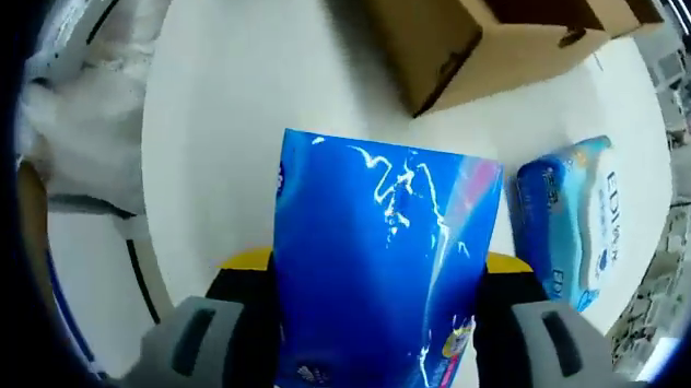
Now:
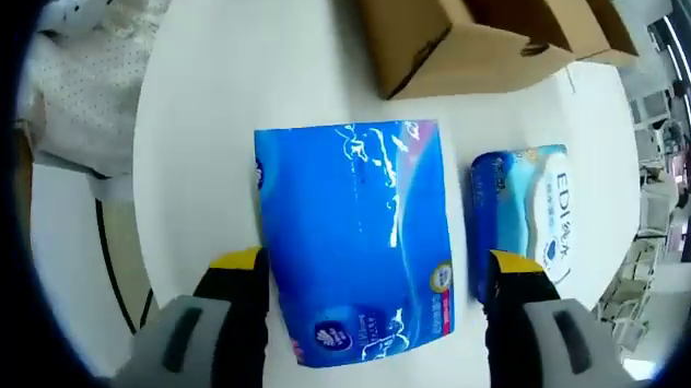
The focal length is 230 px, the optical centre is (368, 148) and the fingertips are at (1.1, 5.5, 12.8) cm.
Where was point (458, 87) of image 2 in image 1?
[494, 90]
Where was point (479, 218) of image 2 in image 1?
[529, 234]
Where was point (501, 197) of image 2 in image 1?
[553, 211]
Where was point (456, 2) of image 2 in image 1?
out of view
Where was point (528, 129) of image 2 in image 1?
[568, 123]
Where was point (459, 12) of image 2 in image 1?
[480, 10]
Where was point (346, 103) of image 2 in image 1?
[362, 114]
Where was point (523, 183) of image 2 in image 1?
[575, 193]
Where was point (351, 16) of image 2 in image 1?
[354, 12]
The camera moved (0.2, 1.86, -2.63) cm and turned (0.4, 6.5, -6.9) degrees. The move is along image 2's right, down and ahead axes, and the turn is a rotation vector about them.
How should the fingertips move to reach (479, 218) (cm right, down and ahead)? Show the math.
Match in image 1: (529, 234)
Lens distortion: too large to triangulate
Depth by eye ~ 15.9 cm
Right of the camera ~ 8.6 cm
Down from the camera ~ 5.4 cm
Offset = (right, down, depth) - fingertips = (8.6, 5.4, 15.9) - (1.1, 5.5, 12.8) = (7.5, -0.1, 3.1) cm
Between the fingers? no
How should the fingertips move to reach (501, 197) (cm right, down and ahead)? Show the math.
Match in image 1: (553, 211)
Lens distortion: too large to triangulate
Depth by eye ~ 14.0 cm
Right of the camera ~ 9.3 cm
Down from the camera ~ 3.4 cm
Offset = (right, down, depth) - fingertips = (9.3, 3.4, 14.0) - (1.1, 5.5, 12.8) = (8.2, -2.1, 1.2) cm
Between the fingers? no
